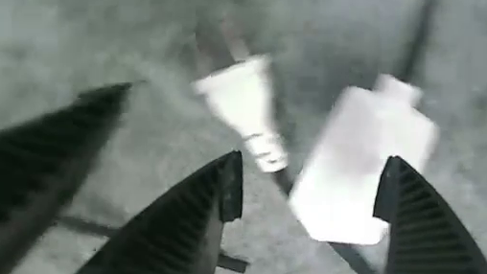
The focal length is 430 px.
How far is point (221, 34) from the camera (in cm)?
14.5
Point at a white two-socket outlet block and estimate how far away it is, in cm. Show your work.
Position in the image: (375, 125)
Edge pixels: (325, 241), (406, 84)
Apparent size = sqrt((406 - 325)^2 + (241 - 84)^2) = 177 px
True size ≈ 5.8 cm
Depth = focal length * true size / apparent size = 430 * 5.8 / 177 = 14.1 cm
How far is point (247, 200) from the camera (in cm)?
16.6
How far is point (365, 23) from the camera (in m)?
0.143
